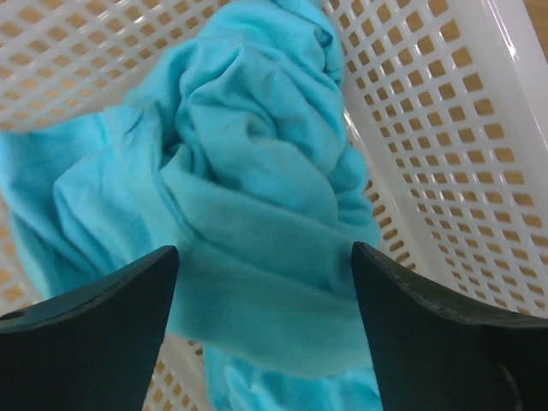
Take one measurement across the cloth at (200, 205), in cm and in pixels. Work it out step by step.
Physical size: about 18.2 cm
Endpoints: (17, 243), (365, 172)
Apparent size = sqrt((365 - 17)^2 + (243 - 172)^2) = 355 px
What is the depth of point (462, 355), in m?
0.063
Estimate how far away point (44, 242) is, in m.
0.173
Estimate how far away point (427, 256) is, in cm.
23.6
